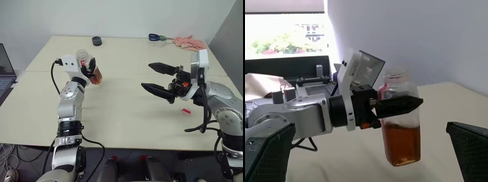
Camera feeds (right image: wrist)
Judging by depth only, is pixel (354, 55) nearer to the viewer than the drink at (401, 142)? Yes
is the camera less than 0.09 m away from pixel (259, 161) Yes
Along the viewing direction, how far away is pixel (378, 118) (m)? Somewhere near 0.329 m.
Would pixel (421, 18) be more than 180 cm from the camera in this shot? No
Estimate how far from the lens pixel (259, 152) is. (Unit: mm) Around 67 mm.
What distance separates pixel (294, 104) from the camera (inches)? That's 12.0 in.
